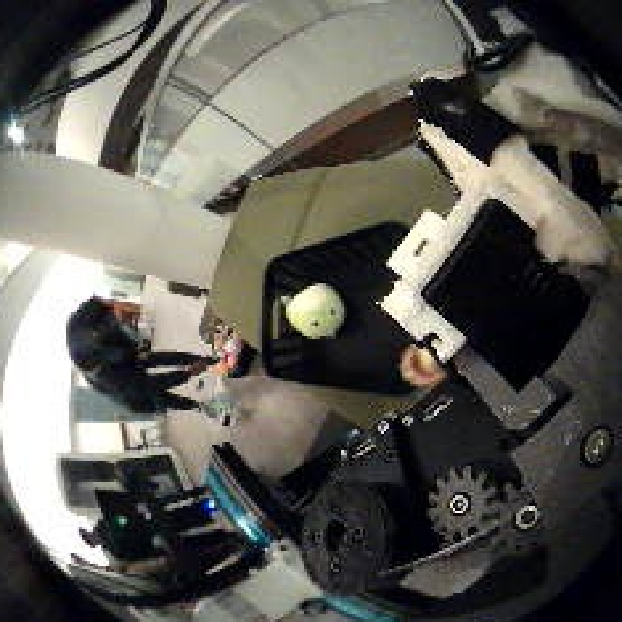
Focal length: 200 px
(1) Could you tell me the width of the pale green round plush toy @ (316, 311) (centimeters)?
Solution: 12.1cm
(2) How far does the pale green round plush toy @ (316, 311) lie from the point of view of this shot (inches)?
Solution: 17.0in
